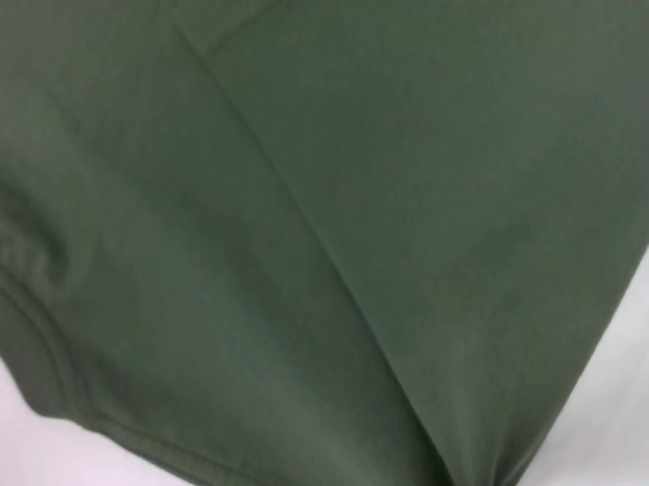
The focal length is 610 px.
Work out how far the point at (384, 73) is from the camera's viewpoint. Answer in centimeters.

23.5

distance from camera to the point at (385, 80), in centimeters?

23.5

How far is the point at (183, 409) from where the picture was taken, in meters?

0.235

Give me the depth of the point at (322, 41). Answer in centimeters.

23.8

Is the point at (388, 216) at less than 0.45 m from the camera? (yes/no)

yes

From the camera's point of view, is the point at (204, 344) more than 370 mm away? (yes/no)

no

